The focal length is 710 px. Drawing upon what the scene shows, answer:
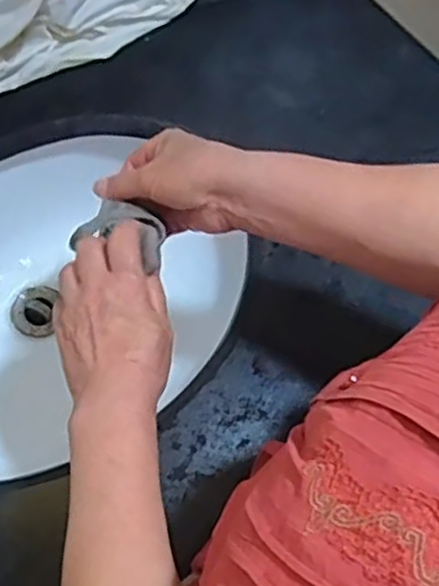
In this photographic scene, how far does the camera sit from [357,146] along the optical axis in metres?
0.716

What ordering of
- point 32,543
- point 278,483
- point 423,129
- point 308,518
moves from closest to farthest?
point 308,518
point 278,483
point 32,543
point 423,129

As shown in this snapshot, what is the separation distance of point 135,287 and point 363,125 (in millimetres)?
344

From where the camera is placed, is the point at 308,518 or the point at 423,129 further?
the point at 423,129

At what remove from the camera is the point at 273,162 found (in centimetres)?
49.0

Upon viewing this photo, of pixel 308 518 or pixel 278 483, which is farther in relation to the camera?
pixel 278 483

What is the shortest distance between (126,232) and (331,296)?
8.91 inches

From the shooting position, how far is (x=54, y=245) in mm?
785

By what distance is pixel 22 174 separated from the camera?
75.2 centimetres

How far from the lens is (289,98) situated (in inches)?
28.70

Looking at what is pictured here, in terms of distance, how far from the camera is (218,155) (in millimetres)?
503

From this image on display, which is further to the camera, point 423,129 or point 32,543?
point 423,129

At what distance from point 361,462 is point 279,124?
1.592 feet

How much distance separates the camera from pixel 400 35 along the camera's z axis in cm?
75.2

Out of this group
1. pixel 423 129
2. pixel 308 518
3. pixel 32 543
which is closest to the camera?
pixel 308 518

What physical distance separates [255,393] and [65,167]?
33.3 cm

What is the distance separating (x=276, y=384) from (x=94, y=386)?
0.668 feet

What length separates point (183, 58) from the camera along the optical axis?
0.726m

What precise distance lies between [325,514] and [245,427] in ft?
0.992

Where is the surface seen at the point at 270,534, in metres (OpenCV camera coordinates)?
(0.021, 0.102, 0.295)

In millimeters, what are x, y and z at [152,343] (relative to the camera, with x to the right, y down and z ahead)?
(-44, 34, 458)

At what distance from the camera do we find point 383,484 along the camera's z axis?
0.923 ft

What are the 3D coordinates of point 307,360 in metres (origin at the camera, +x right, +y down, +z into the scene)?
(0.085, 0.070, 0.721)
